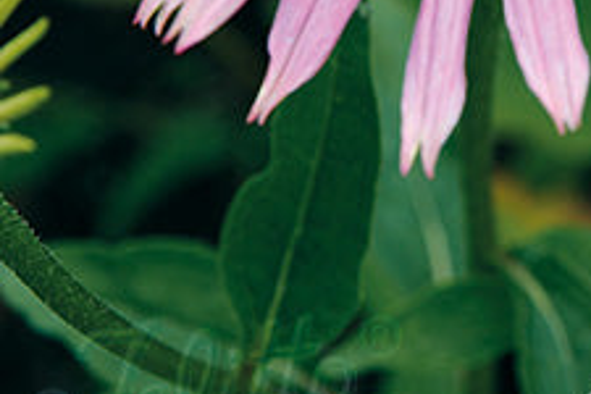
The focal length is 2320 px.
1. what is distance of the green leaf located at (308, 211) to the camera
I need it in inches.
10.2 inches
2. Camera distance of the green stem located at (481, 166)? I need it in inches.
10.4 inches
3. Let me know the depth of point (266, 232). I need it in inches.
10.3 inches
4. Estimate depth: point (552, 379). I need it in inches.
10.4 inches
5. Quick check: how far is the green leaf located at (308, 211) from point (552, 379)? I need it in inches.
1.4 inches
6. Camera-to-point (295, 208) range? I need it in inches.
10.2 inches
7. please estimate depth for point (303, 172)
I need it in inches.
10.1 inches
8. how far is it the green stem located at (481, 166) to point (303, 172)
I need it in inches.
0.8 inches
